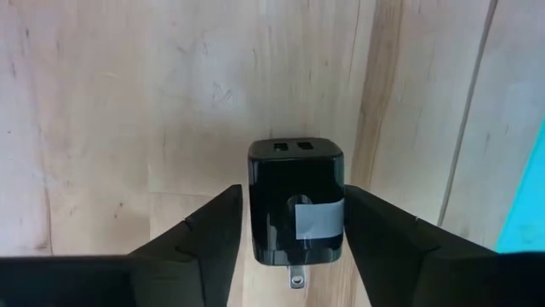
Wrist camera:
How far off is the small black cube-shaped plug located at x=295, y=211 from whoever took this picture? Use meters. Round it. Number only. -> 0.09
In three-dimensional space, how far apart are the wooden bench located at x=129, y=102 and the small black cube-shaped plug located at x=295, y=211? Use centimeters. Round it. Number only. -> 8
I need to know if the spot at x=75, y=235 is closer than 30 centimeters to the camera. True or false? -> true
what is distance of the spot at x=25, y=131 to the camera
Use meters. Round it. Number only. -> 0.11
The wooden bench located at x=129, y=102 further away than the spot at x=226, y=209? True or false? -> true
